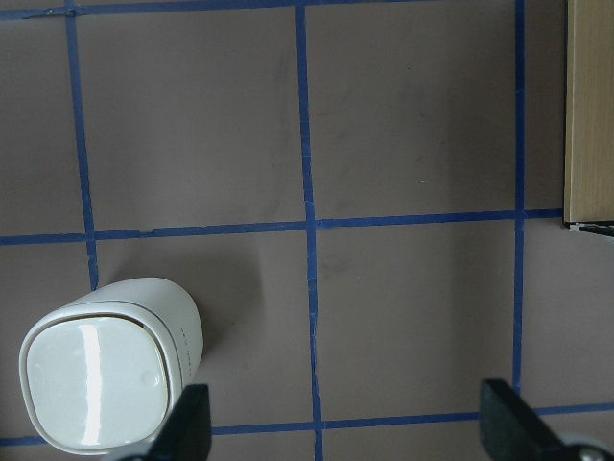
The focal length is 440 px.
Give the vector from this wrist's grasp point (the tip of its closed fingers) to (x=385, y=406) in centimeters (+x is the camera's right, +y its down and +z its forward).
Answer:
(7.4, 14.9, 35.9)

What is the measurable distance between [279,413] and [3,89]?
1.523ft

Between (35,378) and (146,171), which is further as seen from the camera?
(146,171)

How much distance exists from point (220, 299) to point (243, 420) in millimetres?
147

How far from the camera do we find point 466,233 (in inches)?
19.50

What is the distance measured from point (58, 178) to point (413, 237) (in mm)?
393

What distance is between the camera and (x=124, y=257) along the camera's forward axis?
49.0 centimetres

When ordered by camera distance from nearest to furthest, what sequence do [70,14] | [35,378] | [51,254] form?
[35,378] < [70,14] < [51,254]

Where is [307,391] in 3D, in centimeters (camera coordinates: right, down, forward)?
(-0.6, 19.0, 51.4)

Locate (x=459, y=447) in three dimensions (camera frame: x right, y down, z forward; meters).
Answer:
(0.175, 0.262, 0.528)

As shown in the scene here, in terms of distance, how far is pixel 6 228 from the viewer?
482 millimetres

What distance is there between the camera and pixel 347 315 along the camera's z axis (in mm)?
504

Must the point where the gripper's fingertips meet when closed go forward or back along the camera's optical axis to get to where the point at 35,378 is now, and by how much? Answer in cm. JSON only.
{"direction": "forward", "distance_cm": 20.4}

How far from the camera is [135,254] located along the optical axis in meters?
0.490

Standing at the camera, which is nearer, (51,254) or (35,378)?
(35,378)

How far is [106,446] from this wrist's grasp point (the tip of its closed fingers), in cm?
31.1

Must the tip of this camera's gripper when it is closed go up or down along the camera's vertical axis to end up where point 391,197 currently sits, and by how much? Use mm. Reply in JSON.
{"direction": "up", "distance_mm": 93}

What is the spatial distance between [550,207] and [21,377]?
0.543 meters

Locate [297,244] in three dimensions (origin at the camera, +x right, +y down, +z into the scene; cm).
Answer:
(-1.7, 1.9, 49.3)

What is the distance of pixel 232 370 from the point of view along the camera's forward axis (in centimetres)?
50.9

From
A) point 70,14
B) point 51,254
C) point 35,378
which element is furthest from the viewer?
point 51,254

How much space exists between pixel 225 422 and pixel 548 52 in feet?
1.791

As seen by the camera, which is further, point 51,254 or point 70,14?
point 51,254

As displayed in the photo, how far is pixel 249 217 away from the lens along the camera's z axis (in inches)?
19.20

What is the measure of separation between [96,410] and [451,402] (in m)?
0.379

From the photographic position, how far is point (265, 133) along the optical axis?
476 millimetres

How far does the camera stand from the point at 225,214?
19.16 inches
